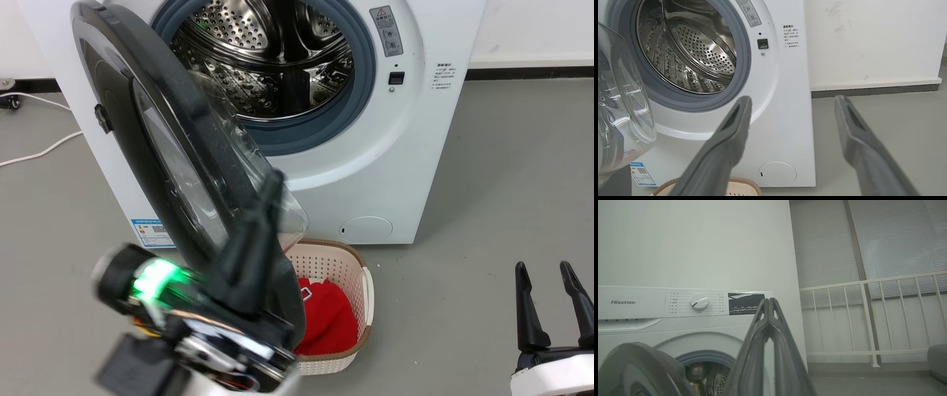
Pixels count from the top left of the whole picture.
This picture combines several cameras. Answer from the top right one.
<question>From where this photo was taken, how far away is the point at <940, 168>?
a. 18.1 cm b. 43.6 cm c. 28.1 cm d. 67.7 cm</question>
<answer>d</answer>
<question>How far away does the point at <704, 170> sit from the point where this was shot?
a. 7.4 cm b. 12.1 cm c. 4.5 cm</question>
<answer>a</answer>
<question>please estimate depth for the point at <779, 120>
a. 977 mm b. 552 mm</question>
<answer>b</answer>
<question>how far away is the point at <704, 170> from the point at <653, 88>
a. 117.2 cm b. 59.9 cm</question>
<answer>b</answer>
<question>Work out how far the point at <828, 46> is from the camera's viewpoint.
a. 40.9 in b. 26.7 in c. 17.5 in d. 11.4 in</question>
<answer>a</answer>
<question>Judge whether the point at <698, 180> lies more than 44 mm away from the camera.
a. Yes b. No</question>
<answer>a</answer>
